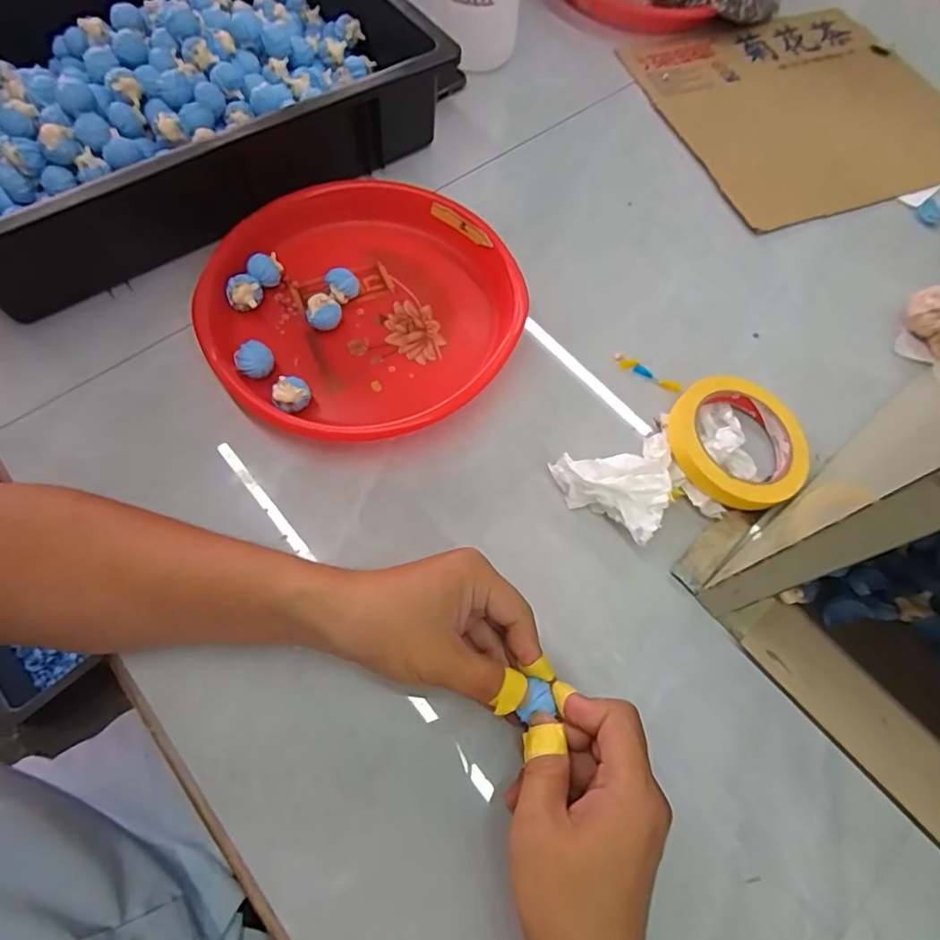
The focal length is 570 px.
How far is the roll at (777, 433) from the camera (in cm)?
43.9
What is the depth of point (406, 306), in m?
0.450
